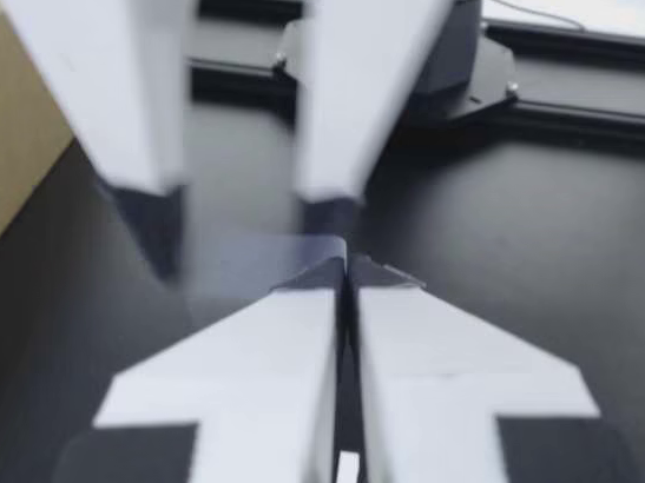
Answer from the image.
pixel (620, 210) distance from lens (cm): 51.6
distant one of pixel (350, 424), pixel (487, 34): pixel (487, 34)
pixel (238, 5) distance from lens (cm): 73.3
